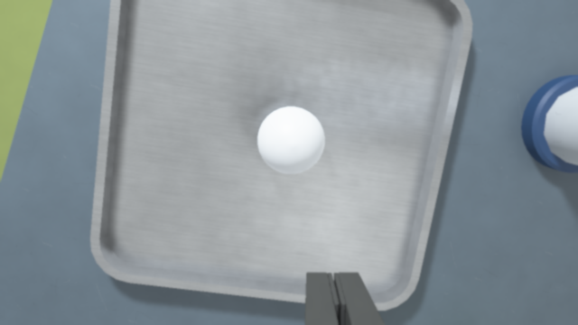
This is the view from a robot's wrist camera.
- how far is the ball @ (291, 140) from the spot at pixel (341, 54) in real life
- 4.0 inches
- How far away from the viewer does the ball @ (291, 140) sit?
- 13.8 inches
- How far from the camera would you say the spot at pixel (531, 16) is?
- 15.9 inches
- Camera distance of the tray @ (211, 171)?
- 16.1 inches
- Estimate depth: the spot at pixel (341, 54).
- 15.6 inches
